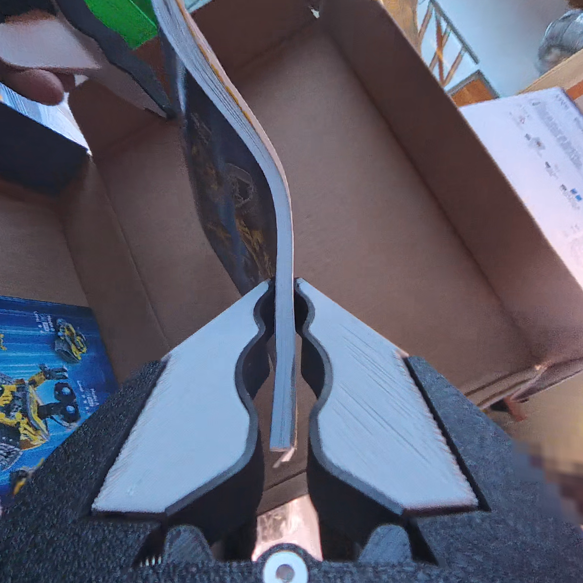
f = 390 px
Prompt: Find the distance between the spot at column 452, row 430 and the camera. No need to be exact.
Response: I'd estimate 0.08 m.

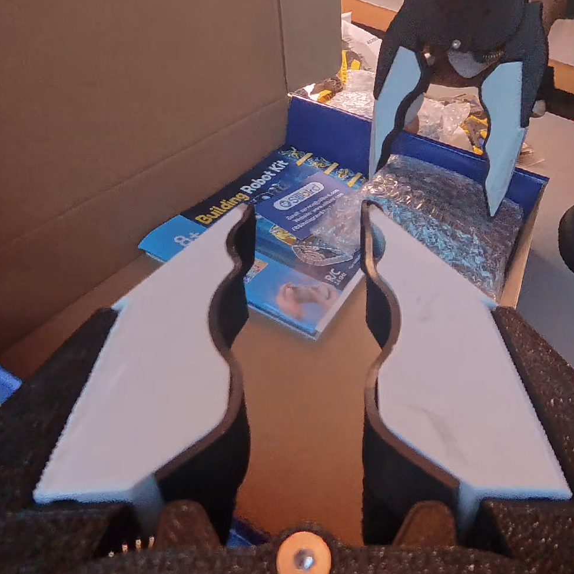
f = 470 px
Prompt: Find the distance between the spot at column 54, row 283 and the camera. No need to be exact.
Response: I'd estimate 0.26 m.

